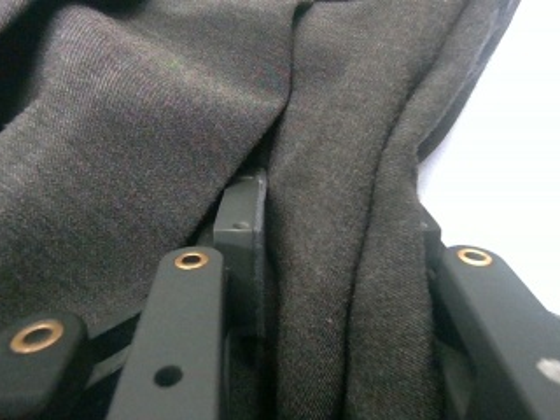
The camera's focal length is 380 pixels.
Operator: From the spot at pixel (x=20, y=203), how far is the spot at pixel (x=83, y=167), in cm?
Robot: 1.7 cm
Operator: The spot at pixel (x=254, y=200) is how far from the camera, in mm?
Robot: 98 mm
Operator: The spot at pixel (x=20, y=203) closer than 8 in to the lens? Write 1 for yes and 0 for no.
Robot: 1
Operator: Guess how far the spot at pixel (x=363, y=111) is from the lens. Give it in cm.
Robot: 11.4 cm
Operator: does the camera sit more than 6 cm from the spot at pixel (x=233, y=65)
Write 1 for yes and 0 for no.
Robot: 1
